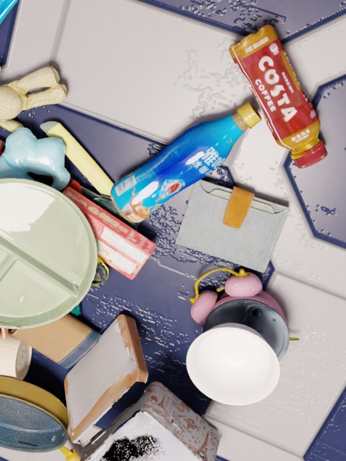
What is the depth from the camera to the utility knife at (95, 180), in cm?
84.1
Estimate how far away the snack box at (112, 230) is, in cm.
85.0
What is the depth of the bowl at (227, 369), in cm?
78.5
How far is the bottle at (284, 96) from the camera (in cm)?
71.7
